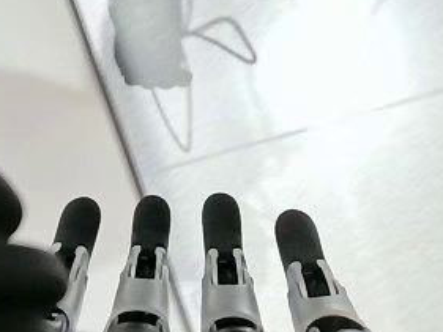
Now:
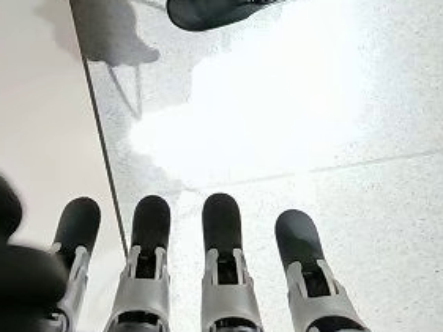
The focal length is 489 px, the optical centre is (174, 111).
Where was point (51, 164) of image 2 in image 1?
[52, 120]
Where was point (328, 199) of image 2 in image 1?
[355, 148]
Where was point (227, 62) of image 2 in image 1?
[232, 21]
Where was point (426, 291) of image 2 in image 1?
out of view
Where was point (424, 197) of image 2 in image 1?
out of view
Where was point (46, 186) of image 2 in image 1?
[48, 139]
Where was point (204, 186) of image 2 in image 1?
[225, 150]
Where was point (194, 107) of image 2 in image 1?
[205, 71]
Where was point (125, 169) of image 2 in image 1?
[144, 142]
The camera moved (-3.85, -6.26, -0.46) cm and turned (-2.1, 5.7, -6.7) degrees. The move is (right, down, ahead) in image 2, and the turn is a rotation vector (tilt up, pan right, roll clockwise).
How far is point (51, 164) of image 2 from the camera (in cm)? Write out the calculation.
In image 1: (52, 120)
Lens distortion: small
With the camera's turn undone = (52, 120) rotated by (2.1, -5.7, 6.7) degrees = (0, 84)
Shift in y = 84 − 164 = -80 px
Pixels from centre = 84 − 111 = -27 px
Depth = (focal length × move down − pixels from centre × move ahead) ÷ shift = (489 × (-6.26) − (-27) × (-0.46)) ÷ (-80) = (-3061.14 − 12.42) ÷ (-80) = -3073.56 ÷ (-80) = 38.4 cm
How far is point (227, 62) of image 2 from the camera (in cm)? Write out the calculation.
In image 1: (232, 21)
Lens distortion: small
With the camera's turn undone = (232, 21) rotated by (2.1, -5.7, 6.7) degrees = (195, 8)
Shift in y = 8 − 62 = -54 px
Pixels from centre = 8 − 111 = -103 px
Depth = (focal length × move down − pixels from centre × move ahead) ÷ shift = (489 × (-6.26) − (-103) × (-0.46)) ÷ (-54) = (-3061.14 − 47.38) ÷ (-54) = -3108.52 ÷ (-54) = 57.6 cm
